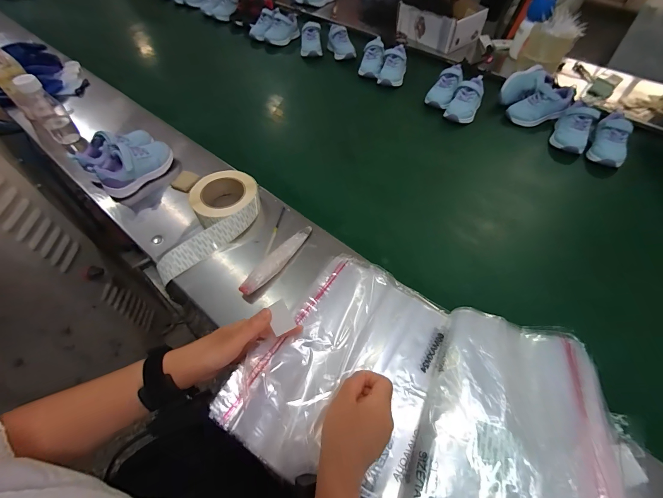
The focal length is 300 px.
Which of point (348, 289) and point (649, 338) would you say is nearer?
point (348, 289)

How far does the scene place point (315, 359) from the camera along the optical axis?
409 mm

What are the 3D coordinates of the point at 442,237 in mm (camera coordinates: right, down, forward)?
(226, -24, 618)

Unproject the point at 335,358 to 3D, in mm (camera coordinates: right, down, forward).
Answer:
(5, 148, 409)

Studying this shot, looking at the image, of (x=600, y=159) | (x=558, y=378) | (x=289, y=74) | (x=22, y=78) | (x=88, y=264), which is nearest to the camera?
(x=558, y=378)

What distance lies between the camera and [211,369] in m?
0.349

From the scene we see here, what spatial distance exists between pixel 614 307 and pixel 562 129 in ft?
1.382

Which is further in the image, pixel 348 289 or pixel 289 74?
pixel 289 74

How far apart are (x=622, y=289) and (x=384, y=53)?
0.862 meters

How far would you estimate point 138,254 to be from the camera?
1.341 meters

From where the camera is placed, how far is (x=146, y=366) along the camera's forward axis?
34.0 cm

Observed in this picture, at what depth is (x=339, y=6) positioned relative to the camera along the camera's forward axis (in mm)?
1350

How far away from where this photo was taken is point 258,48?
1.070 metres

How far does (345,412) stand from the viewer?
310 mm

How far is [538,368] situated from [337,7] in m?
1.575

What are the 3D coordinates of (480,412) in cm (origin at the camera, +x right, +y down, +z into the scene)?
(16.9, 18.6, 34.5)

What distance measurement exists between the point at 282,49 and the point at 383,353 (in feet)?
3.555

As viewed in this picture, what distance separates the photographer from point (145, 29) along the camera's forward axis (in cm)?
135.7

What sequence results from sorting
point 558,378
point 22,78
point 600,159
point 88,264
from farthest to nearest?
point 88,264
point 600,159
point 22,78
point 558,378

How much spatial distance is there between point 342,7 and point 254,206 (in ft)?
4.185

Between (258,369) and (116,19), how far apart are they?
1632 millimetres

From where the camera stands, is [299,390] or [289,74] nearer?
[299,390]

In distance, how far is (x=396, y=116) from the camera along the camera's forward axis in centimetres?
81.1
